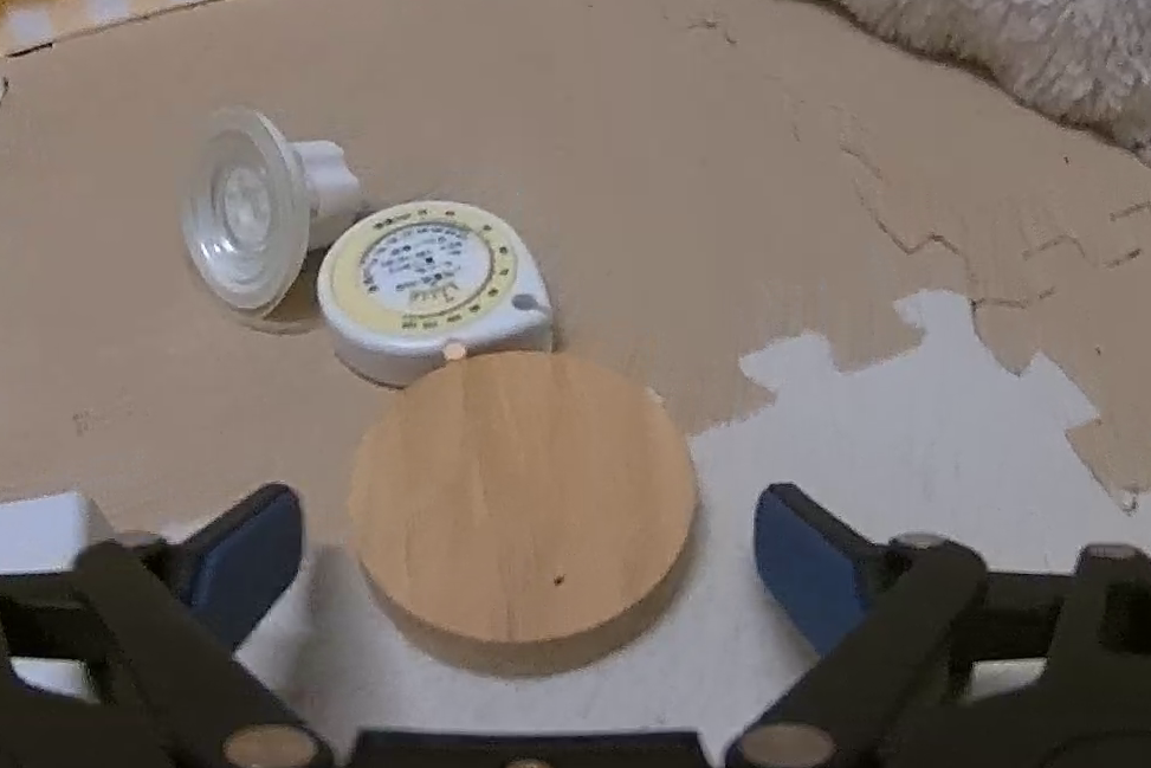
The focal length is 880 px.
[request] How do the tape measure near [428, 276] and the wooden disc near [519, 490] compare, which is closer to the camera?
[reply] wooden disc
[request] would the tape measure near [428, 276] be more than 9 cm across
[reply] no
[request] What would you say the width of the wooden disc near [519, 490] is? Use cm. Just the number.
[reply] 6.5
